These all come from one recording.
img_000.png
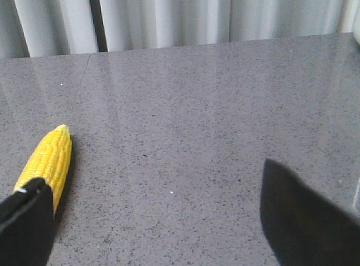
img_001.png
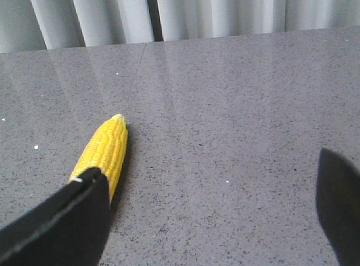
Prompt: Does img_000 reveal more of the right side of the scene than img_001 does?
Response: Yes

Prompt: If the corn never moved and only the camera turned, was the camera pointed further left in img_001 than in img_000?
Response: Yes

